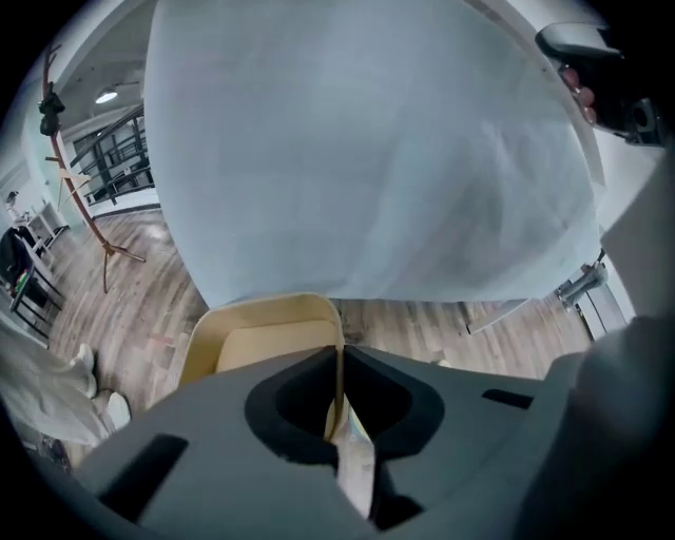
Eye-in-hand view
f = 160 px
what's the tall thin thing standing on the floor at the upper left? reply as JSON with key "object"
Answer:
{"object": "coat stand"}
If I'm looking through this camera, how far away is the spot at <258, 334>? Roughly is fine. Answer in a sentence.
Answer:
The spot at <258, 334> sits 15 cm from the camera.
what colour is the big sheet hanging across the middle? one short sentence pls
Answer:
The big sheet is a pale blue-grey.
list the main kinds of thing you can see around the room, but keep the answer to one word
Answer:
Furniture
